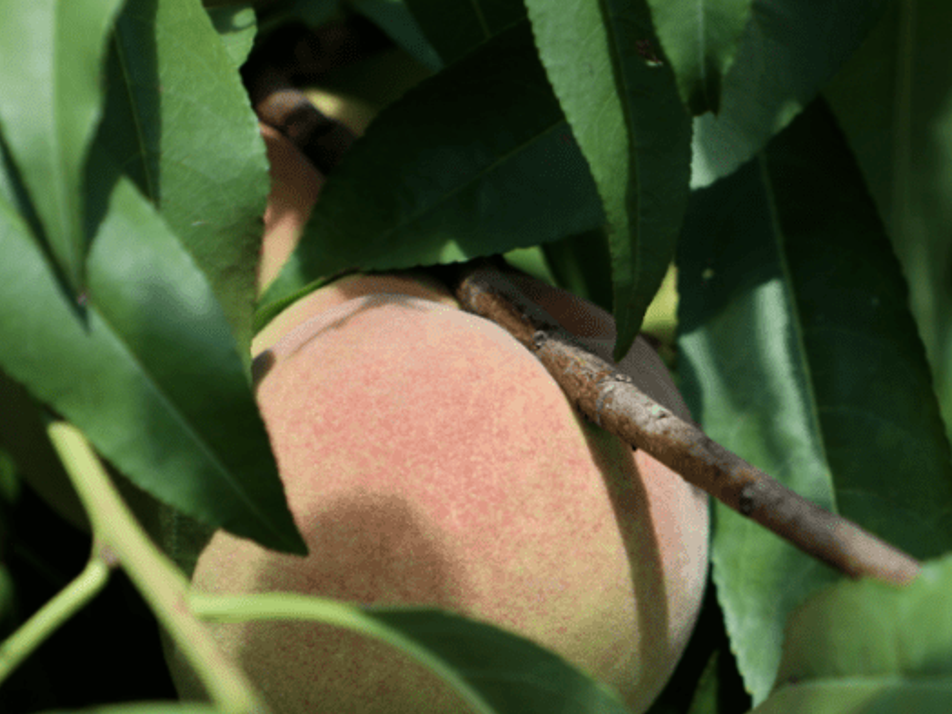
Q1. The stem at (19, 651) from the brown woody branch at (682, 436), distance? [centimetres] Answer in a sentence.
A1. Measured in 3D, the distance from the stem at (19, 651) to the brown woody branch at (682, 436) is 7.2 cm.

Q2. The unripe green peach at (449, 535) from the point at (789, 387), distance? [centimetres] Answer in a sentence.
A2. Measured in 3D, the distance from the unripe green peach at (449, 535) to the point at (789, 387) is 5.8 cm.

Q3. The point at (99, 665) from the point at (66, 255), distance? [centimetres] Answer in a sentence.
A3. Measured in 3D, the distance from the point at (99, 665) to the point at (66, 255) is 13.5 cm.

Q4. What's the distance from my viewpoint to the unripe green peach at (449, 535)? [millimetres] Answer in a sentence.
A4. From the lens, the unripe green peach at (449, 535) is about 269 mm away.

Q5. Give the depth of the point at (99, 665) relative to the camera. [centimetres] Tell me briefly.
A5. The point at (99, 665) sits 35.5 cm from the camera.

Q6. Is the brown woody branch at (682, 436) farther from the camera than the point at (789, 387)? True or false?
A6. false

